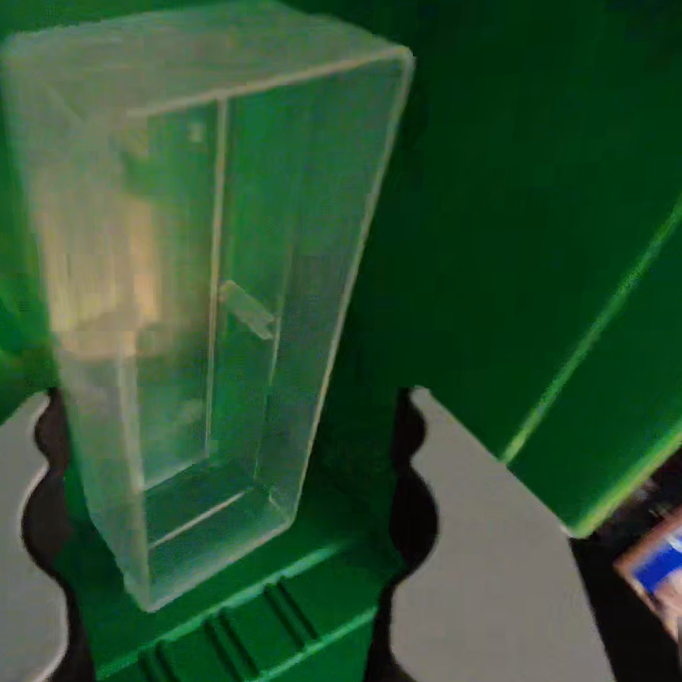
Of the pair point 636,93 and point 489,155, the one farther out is point 489,155.
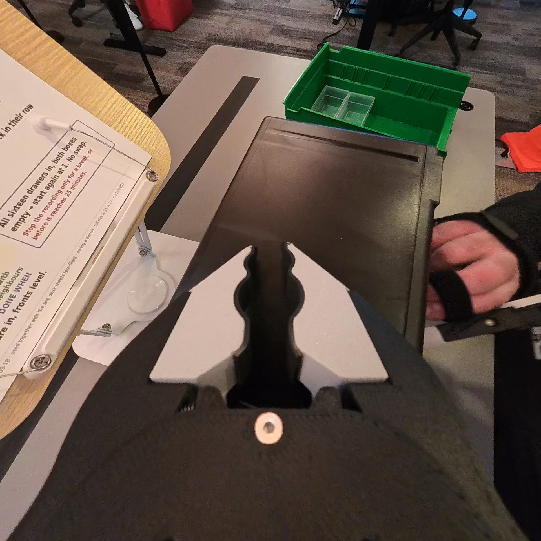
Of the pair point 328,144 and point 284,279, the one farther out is point 328,144.
